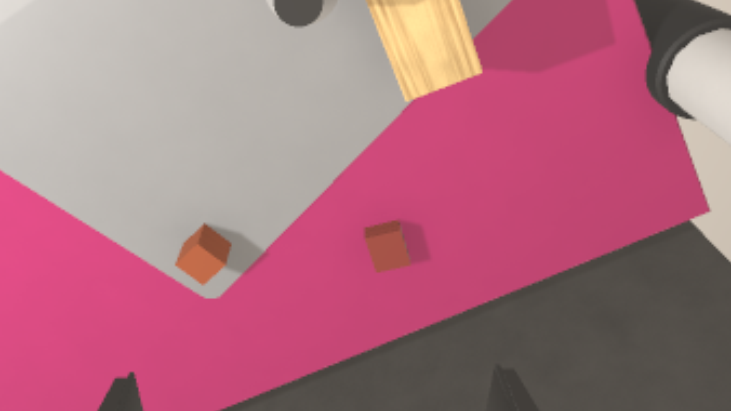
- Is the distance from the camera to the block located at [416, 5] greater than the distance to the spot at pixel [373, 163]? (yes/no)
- no
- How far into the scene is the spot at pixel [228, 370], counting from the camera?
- about 712 mm
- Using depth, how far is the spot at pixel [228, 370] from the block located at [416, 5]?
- about 502 mm
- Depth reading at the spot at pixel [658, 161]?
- about 585 mm
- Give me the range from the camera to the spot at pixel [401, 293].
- about 658 mm
